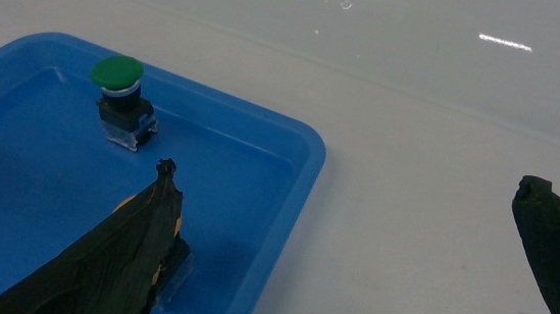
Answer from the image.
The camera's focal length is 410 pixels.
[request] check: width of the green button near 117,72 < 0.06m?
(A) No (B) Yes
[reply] (B) Yes
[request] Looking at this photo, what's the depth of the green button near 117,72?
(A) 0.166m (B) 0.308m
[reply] (B) 0.308m
